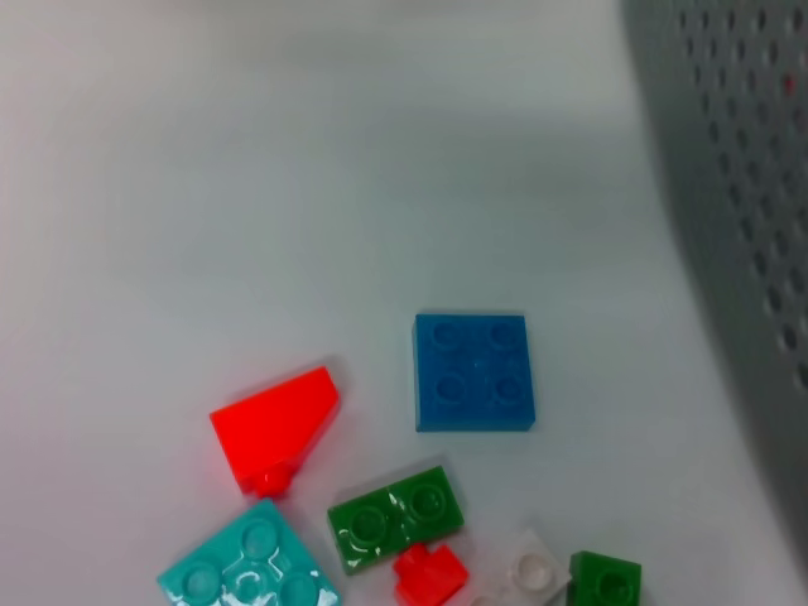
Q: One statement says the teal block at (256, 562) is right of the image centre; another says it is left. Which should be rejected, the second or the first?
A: The first
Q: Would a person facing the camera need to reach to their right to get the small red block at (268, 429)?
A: Yes
